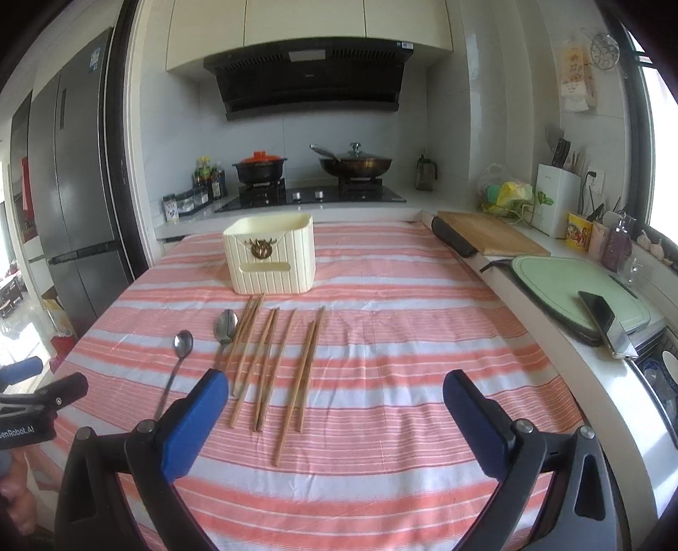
How far back from the lens is the point at (x=458, y=310)? Round it.
0.42 meters
Verify: the point at (x=192, y=241) has smaller depth from the camera than the point at (x=279, y=283).
Nope
Does the camera see the point at (x=502, y=143) at a greater distance than the point at (x=238, y=292)?
Yep
Does the point at (x=163, y=372) or the point at (x=334, y=122) sit farther from the camera?
The point at (x=334, y=122)
Work out how far the point at (x=502, y=143) is from the point at (x=279, y=283). Round it.
1.04 meters
